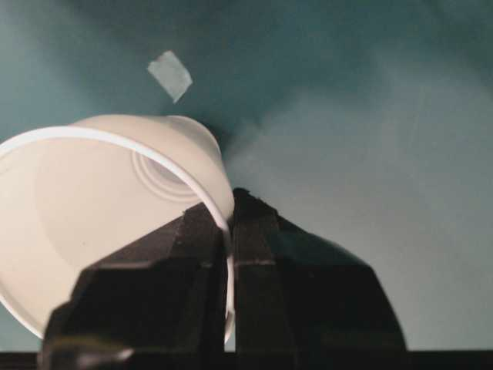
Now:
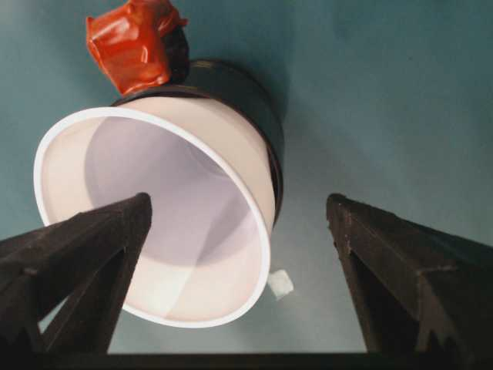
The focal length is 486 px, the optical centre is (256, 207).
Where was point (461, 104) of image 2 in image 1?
out of view
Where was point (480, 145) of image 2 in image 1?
out of view
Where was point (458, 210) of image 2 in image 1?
out of view
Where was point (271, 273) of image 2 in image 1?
[164, 58]
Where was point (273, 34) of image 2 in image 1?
out of view
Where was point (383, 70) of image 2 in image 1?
out of view
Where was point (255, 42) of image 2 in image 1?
out of view
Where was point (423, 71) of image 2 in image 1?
out of view
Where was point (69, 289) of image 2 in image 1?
on the gripper
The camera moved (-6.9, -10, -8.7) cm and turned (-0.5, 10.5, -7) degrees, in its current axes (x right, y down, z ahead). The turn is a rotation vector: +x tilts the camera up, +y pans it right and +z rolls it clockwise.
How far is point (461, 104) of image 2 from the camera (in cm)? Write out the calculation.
Same point in image 1: out of view, so can't triangulate
Depth: about 21.5 cm
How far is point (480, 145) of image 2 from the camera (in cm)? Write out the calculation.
Same point in image 1: out of view, so can't triangulate
Depth: about 22.3 cm
